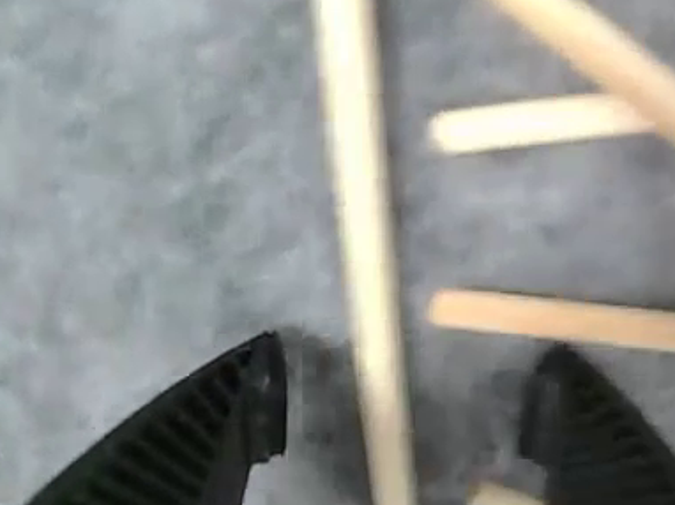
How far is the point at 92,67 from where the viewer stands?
102 mm

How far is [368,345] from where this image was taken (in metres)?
0.11

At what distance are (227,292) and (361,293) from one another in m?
0.02

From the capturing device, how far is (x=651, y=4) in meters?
0.09

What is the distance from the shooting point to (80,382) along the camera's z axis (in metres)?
0.13

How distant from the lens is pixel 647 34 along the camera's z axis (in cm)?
9.4

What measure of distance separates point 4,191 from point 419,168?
0.06 metres

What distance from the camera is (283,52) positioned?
0.10m

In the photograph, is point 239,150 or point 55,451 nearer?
point 239,150

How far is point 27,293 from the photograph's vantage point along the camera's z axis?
11.9 cm

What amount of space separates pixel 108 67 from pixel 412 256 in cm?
4.7

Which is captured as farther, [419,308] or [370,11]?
[419,308]

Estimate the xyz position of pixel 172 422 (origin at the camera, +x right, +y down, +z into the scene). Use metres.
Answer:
(-0.021, 0.022, 0.104)

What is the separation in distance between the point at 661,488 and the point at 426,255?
41 millimetres

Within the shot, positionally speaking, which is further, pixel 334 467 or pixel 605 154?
pixel 334 467

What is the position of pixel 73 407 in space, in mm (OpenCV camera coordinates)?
(-42, 25, 129)

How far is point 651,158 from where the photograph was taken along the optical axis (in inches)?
3.99

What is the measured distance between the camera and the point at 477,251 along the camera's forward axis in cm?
11.0

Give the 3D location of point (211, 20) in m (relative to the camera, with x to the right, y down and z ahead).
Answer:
(-0.016, -0.029, 0.098)

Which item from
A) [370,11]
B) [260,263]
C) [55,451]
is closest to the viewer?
[370,11]

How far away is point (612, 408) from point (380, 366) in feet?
0.10

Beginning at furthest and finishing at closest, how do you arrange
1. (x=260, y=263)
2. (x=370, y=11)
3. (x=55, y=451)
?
(x=55, y=451) > (x=260, y=263) > (x=370, y=11)
